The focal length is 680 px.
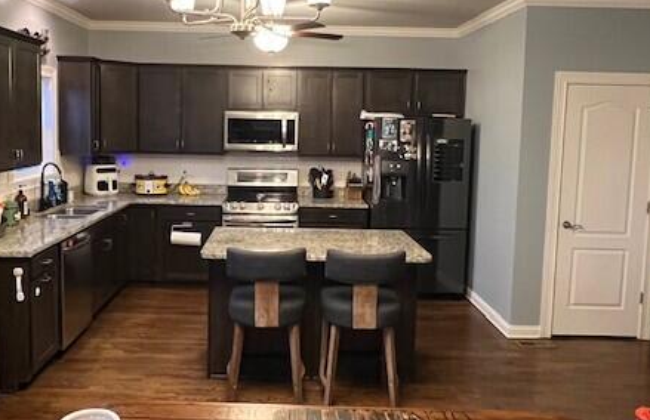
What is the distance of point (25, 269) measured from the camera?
3889mm

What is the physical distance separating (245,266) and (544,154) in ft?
8.89

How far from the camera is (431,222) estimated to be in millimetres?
6535

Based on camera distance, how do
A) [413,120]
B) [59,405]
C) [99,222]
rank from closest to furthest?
[59,405] → [99,222] → [413,120]

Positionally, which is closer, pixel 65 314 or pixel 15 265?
pixel 15 265

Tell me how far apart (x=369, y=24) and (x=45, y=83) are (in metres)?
3.17

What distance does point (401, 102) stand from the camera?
276 inches

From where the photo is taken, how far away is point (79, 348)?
4.85 meters

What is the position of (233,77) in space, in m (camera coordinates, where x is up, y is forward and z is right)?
(1.36, 6.92, -0.94)

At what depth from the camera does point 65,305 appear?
4577 mm

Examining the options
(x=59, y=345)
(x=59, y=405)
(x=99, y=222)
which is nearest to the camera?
(x=59, y=405)

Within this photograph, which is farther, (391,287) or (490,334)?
(490,334)

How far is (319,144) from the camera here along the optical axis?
23.1 feet

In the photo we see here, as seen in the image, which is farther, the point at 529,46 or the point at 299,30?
the point at 529,46

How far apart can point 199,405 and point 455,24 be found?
568 cm

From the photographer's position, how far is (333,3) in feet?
18.8

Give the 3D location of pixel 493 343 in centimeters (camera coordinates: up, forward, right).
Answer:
(-103, 529, 129)

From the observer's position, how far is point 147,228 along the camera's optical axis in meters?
6.62

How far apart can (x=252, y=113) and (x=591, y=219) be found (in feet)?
11.0

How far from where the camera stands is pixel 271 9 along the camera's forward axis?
3266 millimetres

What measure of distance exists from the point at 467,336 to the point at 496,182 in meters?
1.36

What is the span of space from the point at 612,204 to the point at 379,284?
8.19ft

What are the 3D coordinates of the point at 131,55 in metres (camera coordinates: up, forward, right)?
(1.62, 7.02, -2.03)
